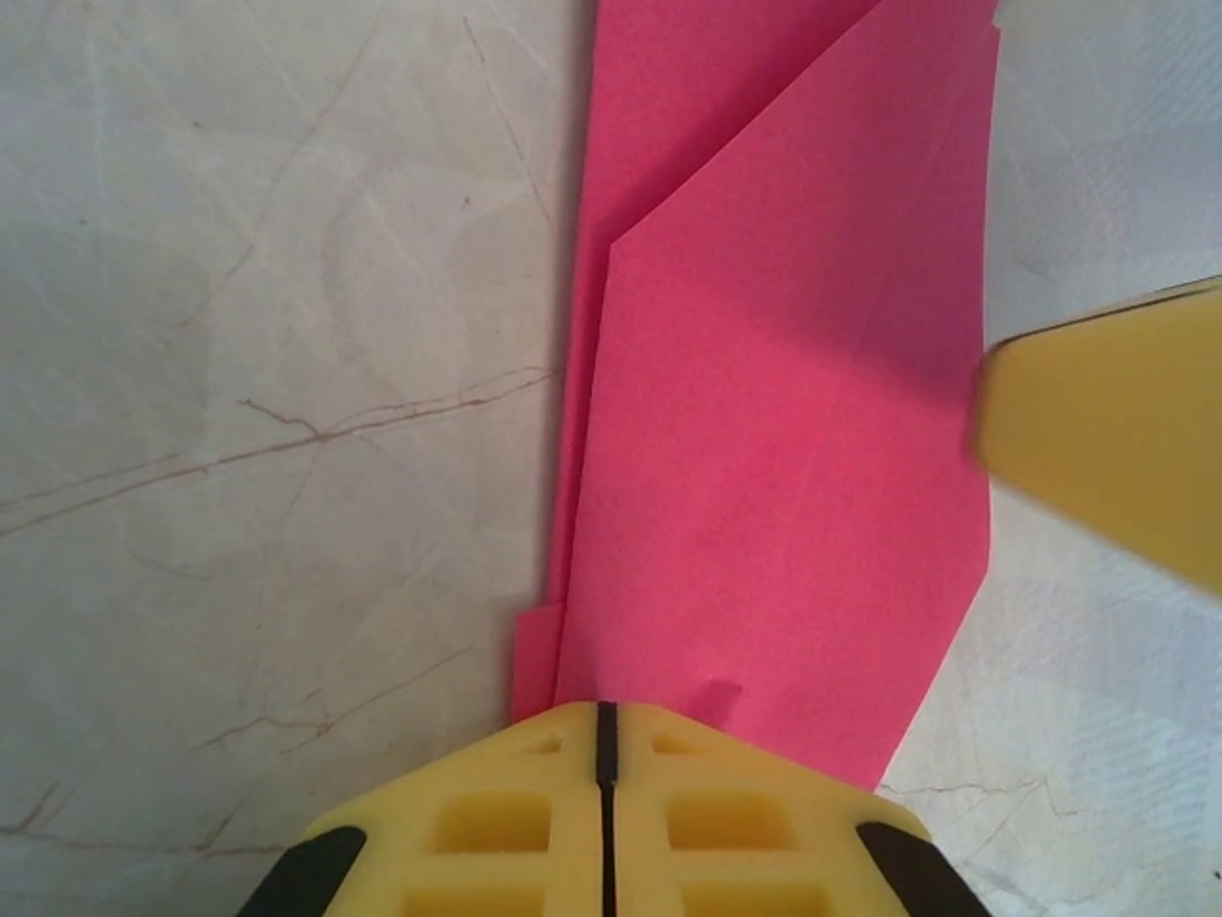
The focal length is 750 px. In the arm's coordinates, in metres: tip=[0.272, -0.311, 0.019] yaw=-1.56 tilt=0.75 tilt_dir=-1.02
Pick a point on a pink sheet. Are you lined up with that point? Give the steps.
Pink sheet: pixel (774, 574)
Going straight down, the gripper lands at: (590, 735)
Gap right in the picture ~ 0.032 m
Gap up in the picture ~ 0.017 m
Picture right, in the arm's axes = (cos(yaw), sin(yaw)) = (cos(-1.56), sin(-1.56)) = (0.011, -1.000)
Picture up, in the arm's axes = (-sin(yaw), cos(yaw)) = (1.000, 0.011)
Move = gap right * picture right + gap up * picture up = 0.032 * (0.011, -1.000) + 0.017 * (1.000, 0.011) = (0.017, -0.032) m
Target = tip + move = (0.272, -0.311) + (0.017, -0.032) = (0.289, -0.343) m
Distance to move = sqrt(0.017**2 + (-0.032)**2) = 0.036 m
Lined up (within 0.02 m)? 0.036 >= 0.02, so no
